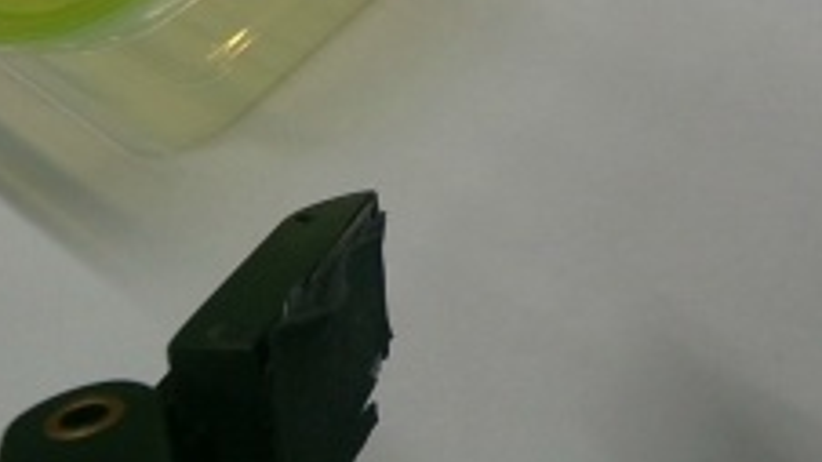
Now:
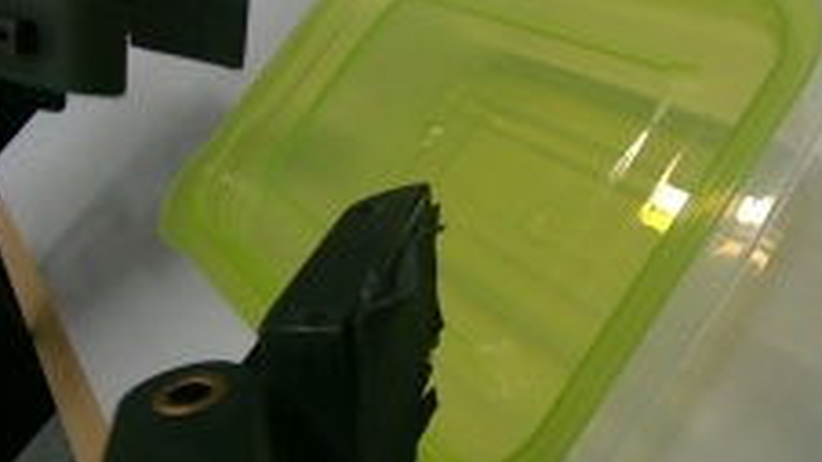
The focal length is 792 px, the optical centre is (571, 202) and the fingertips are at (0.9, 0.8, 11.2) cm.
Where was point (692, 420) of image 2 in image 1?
[267, 103]
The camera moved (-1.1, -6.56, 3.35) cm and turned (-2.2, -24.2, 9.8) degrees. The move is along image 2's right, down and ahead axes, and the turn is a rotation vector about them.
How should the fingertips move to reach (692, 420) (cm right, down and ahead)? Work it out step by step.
Match in image 1: (267, 103)
Lens distortion: small
With the camera's turn undone = (267, 103) rotated by (2.2, 24.2, -9.8) degrees = (599, 102)
Disparity in y = 102 - 420 = -318 px
Pixels from centre = 102 - 202 = -100 px
Depth = (focal length * move down - pixels from centre * move ahead) / disparity = (792 * (-6.56) - (-100) * 3.35) / (-318) = (-5195.52 - (-335)) / (-318) = -4860.52 / (-318) = 15.3 cm
Right of the camera = (x - centre x) * depth / focal length = (692 - 571) * 15.3 / 792 = 2.3 cm
Down from the camera = (y - centre y) * depth / focal length = (420 - 202) * 15.3 / 792 = 4.2 cm
From the fingertips = (right, down, depth) - fingertips = (2.3, 4.2, 15.3) - (0.9, 0.8, 11.2) = (1.4, 3.4, 4.1) cm
Between the fingers? no
